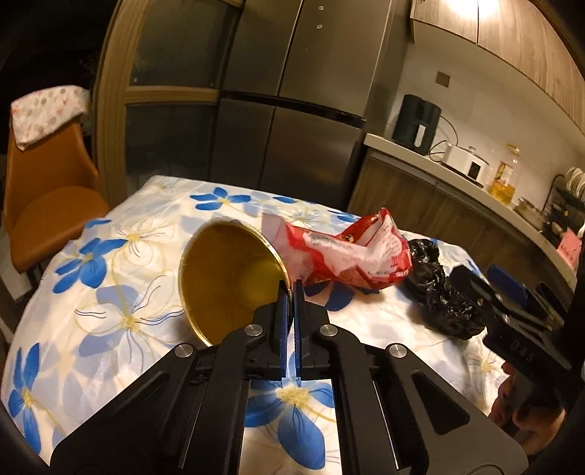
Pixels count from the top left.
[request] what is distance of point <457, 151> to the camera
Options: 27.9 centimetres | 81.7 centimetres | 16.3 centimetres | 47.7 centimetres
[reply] 81.7 centimetres
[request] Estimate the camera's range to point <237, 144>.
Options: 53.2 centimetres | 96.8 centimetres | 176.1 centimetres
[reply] 96.8 centimetres
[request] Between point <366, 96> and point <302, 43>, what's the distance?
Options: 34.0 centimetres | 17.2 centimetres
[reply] 34.0 centimetres
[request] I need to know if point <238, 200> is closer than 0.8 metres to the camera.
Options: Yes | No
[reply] Yes
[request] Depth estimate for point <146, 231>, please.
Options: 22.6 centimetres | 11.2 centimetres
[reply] 22.6 centimetres
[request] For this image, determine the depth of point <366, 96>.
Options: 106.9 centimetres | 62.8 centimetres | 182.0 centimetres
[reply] 62.8 centimetres
